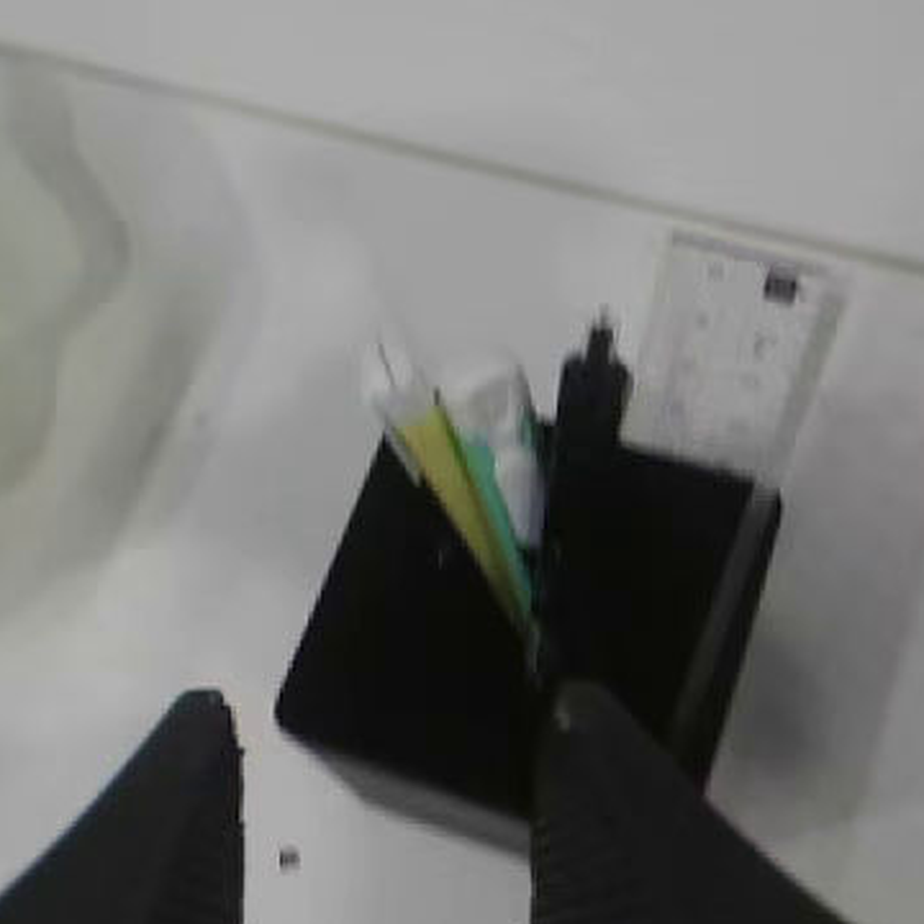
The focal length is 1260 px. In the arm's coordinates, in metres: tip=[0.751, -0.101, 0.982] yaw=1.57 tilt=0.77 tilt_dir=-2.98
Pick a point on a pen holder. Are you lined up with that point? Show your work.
Pen holder: at (417, 686)
Going straight down, the gripper lands at: (457, 794)
Gap right in the image ≈ -0.007 m
Gap up in the image ≈ 0.019 m
Image right, in the arm's axes = (cos(yaw), sin(yaw)) = (cos(1.57), sin(1.57)) = (0.001, 1.000)
Image up, in the arm's axes = (-sin(yaw), cos(yaw)) = (-1.000, 0.001)
Move = gap right × image right + gap up × image up = -0.007 × (0.001, 1.000) + 0.019 × (-1.000, 0.001) = (-0.019, -0.007) m
New position = tip + move = (0.751, -0.101) + (-0.019, -0.007) = (0.732, -0.108) m
Length of the move = √((-0.019)² + (-0.007)²) = 0.02025 m
Lined up (within 0.02 m)? 0.02025 ≥ 0.02, so no
